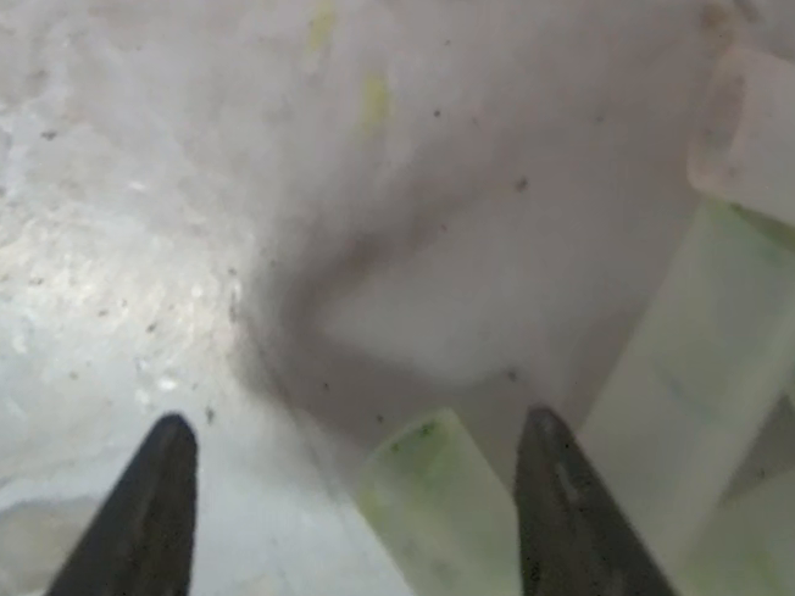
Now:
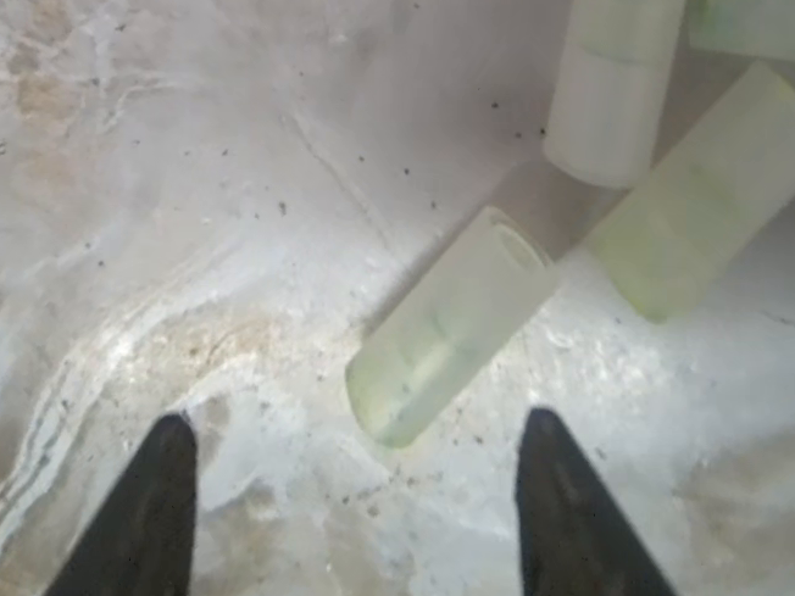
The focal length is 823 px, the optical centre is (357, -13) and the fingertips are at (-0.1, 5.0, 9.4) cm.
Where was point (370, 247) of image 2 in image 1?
[311, 494]
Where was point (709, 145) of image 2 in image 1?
[783, 531]
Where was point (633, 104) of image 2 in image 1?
[702, 467]
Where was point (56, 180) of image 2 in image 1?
out of view
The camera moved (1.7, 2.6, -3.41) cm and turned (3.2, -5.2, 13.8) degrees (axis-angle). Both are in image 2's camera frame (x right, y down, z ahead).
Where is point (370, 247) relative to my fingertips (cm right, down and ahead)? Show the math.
In image 1: (311, 494)
Lens distortion: small
Without the rotation = (311, 494) rotated by (-3.2, 5.2, -13.8) degrees = (518, 550)
Shift in y = 550 - 247 = 303 px
Pixels from centre = 550 - (-13) = 563 px
Depth = (focal length × move down - pixels from centre × move ahead) / shift = (823 × 2.6 - 563 × (-3.41)) / 303 = (2139.8 - (-1919.83)) / 303 = 4059.63 / 303 = 13.4 cm
Right of the camera ≈ 0.2 cm
Down from the camera ≈ 4.0 cm
Offset = (right, down, depth) - fingertips = (0.2, 4.0, 13.4) - (-0.1, 5.0, 9.4) = (0.3, -1.0, 4.0) cm
Between the fingers? no
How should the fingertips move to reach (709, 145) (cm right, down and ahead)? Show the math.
In image 1: (783, 531)
Lens distortion: small
Without the rotation = (783, 531) rotated by (-3.2, 5.2, -13.8) degrees = (1039, 495)
Shift in y = 495 - 145 = 350 px
Pixels from centre = 495 - (-13) = 508 px
Depth = (focal length × move down - pixels from centre × move ahead) / shift = (823 × 2.6 - 508 × (-3.41)) / 350 = (2139.8 - (-1732.28)) / 350 = 3872.08 / 350 = 11.1 cm
Right of the camera = (x - centre x) × depth / focal length = (709 - 357) × 11.1 / 823 = 4.7 cm
Down from the camera = (y - centre y) × depth / focal length = (145 - (-13)) × 11.1 / 823 = 2.1 cm
Offset = (right, down, depth) - fingertips = (4.7, 2.1, 11.1) - (-0.1, 5.0, 9.4) = (4.8, -2.9, 1.7) cm
Between the fingers? no
